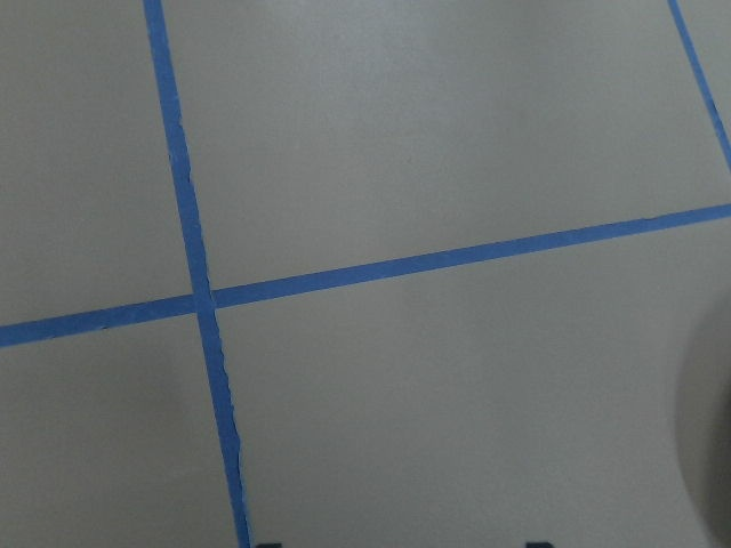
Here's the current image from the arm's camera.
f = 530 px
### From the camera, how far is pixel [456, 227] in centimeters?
32.7

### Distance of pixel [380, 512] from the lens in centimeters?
28.1

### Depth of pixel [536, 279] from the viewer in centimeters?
33.4

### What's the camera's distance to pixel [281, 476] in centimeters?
27.1

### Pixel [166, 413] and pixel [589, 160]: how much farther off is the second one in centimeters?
10.4

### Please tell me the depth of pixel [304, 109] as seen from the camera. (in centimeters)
31.6

